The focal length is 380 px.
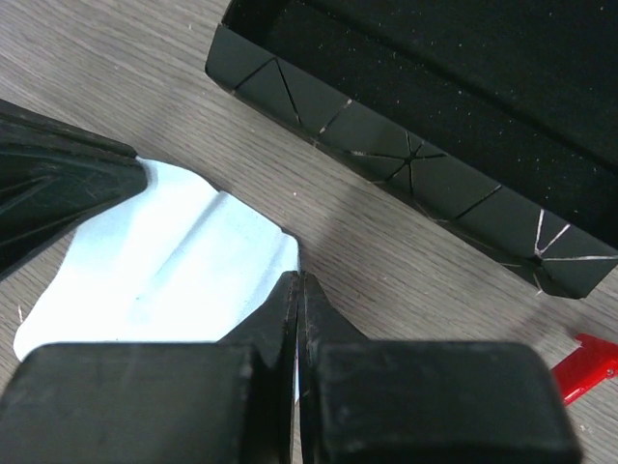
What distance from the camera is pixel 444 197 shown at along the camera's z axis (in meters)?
0.13

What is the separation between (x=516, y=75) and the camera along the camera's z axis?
14.1 cm

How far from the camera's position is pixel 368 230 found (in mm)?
161

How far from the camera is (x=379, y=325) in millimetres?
159

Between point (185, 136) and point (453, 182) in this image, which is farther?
point (185, 136)

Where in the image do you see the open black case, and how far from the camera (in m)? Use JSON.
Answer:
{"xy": [435, 106], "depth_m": 0.155}

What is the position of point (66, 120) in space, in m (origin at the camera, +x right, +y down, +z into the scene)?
(-0.121, -0.059, 0.192)

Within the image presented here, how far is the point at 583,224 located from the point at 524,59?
0.218ft

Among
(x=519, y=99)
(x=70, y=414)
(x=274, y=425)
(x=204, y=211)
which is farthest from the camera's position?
(x=204, y=211)

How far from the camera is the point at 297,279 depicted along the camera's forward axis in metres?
0.14

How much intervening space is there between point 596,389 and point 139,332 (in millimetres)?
195

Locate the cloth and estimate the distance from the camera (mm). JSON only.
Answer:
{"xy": [164, 259], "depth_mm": 178}

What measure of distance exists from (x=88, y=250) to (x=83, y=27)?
114 mm

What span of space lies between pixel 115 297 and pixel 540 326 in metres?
0.19

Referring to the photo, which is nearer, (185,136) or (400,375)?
(400,375)

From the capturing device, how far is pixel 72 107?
0.626 ft

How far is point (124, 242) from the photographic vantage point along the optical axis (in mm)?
181

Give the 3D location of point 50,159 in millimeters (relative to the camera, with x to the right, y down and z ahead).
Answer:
(-81, -25, 120)

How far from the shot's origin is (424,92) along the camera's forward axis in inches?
6.15
